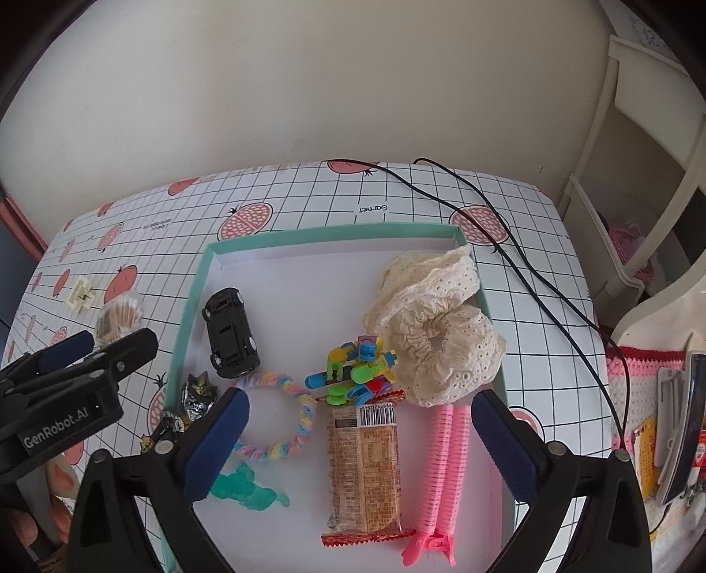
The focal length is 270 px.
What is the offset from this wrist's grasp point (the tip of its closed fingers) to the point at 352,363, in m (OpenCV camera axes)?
(-0.005, -0.006, 0.029)

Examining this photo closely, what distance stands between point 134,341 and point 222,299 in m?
0.093

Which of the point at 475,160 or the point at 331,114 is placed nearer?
the point at 331,114

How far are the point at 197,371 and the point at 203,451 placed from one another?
0.151 metres

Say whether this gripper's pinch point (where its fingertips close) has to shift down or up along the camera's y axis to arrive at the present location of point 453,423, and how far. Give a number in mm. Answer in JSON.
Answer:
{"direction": "down", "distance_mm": 30}

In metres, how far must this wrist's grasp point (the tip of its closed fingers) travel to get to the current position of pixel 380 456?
0.046

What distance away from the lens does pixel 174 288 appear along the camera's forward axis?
24.1 cm

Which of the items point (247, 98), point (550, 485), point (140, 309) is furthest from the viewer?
point (247, 98)

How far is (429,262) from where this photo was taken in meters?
0.164

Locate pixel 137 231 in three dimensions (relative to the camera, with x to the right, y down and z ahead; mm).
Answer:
(-348, -127, 309)

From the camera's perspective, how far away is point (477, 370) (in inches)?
5.43

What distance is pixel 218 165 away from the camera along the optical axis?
404 mm

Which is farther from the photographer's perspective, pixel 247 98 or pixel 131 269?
pixel 247 98

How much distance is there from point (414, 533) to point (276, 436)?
0.112 m

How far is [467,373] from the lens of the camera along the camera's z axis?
0.457ft

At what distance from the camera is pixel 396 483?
0.425 ft

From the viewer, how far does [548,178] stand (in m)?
0.330

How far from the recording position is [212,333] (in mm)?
182

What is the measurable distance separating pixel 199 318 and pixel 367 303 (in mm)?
143

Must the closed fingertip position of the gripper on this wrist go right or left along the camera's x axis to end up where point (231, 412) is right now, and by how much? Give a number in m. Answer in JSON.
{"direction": "left", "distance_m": 0.047}

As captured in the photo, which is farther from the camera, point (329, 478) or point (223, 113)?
point (223, 113)

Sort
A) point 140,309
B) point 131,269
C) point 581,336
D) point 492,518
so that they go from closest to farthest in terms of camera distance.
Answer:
point 492,518
point 581,336
point 140,309
point 131,269

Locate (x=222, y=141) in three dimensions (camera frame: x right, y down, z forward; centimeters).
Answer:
(-23.7, -29.7, 36.2)

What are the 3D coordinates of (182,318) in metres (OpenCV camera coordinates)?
(-0.140, 0.006, 0.184)

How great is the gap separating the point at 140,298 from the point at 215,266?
120mm

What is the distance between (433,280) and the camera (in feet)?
0.504

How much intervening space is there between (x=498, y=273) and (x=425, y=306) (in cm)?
11.0
